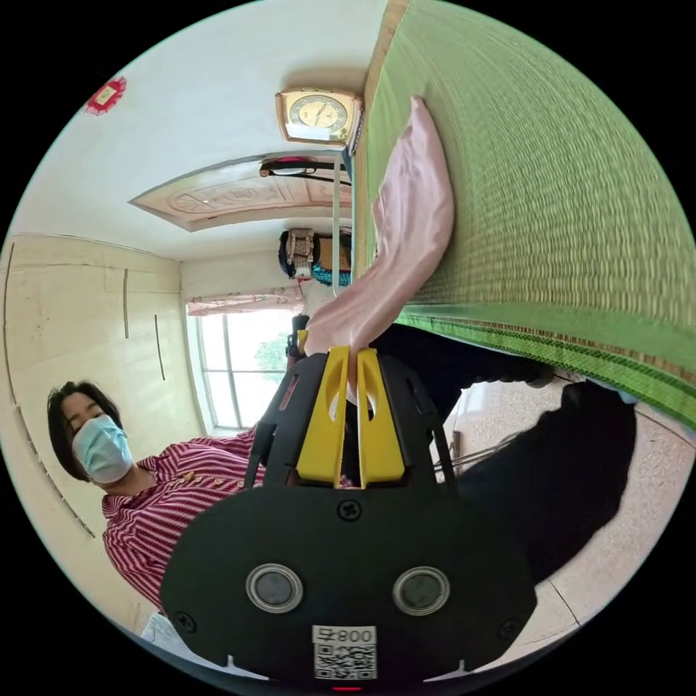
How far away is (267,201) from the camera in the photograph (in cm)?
152.7

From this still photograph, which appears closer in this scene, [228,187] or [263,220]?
[228,187]

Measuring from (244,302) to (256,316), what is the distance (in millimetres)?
352

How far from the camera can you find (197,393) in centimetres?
320.1

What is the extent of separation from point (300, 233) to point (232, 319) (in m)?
1.983

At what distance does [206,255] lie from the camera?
2.535 metres

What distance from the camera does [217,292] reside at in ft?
9.191

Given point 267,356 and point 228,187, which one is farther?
point 267,356

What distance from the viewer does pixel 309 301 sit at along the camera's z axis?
3.062 m

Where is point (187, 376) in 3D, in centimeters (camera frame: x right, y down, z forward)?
(-301.8, 42.4, 303.0)

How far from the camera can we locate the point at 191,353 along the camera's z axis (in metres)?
3.014

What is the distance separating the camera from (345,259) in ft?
7.650

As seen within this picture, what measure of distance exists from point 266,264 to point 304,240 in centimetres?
105.2

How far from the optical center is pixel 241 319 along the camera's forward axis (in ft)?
10.364

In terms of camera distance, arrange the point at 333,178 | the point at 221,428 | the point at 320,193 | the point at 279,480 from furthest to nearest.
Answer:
the point at 221,428 → the point at 320,193 → the point at 333,178 → the point at 279,480

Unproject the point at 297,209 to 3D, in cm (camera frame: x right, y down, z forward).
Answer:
(-55.6, -151.1, 177.5)

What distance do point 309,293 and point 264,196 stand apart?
66.36 inches

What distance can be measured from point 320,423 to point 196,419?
4.569m

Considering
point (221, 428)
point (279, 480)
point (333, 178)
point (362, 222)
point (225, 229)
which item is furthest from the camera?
point (221, 428)

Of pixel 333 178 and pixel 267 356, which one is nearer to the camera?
pixel 333 178

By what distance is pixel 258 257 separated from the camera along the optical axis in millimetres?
2760

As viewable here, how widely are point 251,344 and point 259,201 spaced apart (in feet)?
7.831

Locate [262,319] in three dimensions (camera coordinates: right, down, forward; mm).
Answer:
(-1479, -572, 3177)
